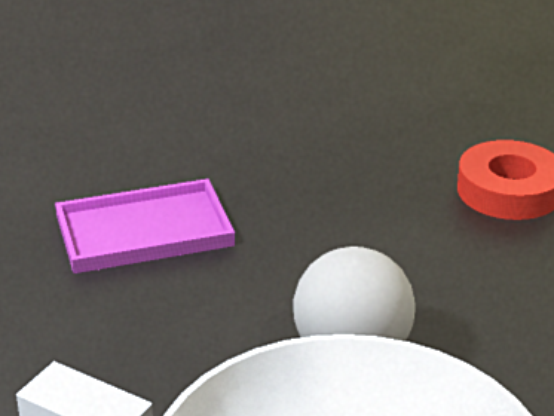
Say the depth of the ball at [354, 296]. 66.7 centimeters from the camera.
How far is the point at [210, 199] from me, looking through this camera? The depth is 84.3 centimeters.
At what distance from the camera does the block at [85, 413] appear? 64.9 centimeters from the camera.
